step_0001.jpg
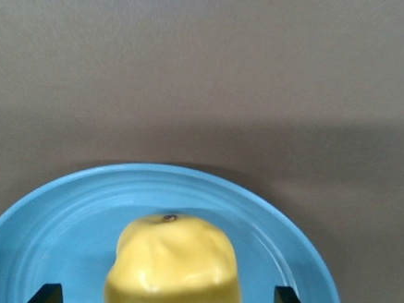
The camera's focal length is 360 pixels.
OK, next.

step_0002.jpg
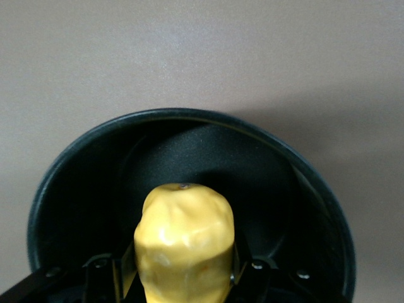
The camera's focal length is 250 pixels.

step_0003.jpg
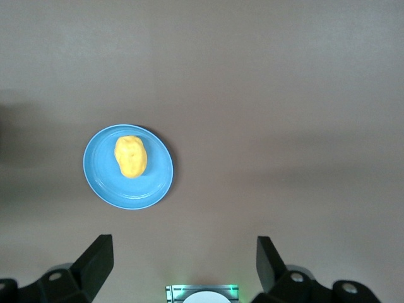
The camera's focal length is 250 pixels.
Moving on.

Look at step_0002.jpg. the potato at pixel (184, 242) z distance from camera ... 4.9 in
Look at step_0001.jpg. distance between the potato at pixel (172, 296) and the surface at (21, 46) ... 5.4 in
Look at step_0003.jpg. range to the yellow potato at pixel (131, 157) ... 19.4 in
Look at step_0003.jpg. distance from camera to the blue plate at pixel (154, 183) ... 22.0 in
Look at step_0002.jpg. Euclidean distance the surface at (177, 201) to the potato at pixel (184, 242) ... 0.9 in
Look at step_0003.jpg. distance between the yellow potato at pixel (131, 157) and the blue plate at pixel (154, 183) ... 3.8 in
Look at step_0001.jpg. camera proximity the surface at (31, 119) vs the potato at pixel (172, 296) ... the potato at pixel (172, 296)
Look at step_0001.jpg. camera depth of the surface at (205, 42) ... 6.7 in
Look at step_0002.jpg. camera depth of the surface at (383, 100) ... 6.8 in
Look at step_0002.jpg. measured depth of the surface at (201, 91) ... 7.4 in
